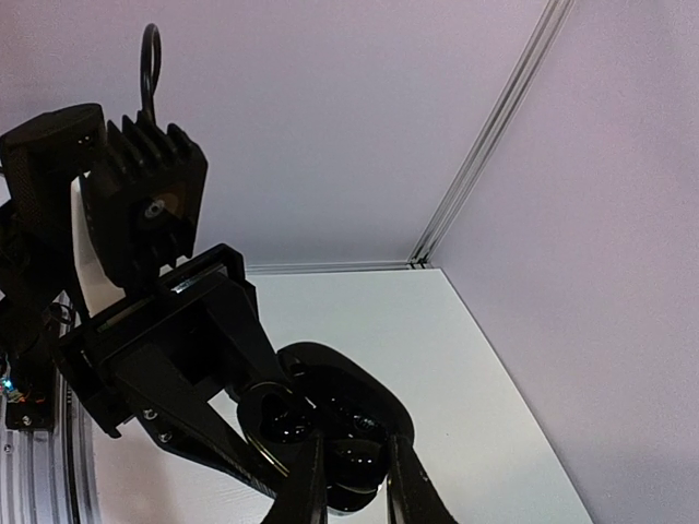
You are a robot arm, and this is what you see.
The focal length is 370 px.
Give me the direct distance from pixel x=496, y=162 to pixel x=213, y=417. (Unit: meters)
Best guess: 0.714 meters.

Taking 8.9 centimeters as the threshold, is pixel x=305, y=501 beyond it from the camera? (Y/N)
N

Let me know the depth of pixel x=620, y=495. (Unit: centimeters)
It's 42.5 centimeters away.

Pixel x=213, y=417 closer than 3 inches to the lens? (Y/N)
N

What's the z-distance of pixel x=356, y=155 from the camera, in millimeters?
626 millimeters, roughly.

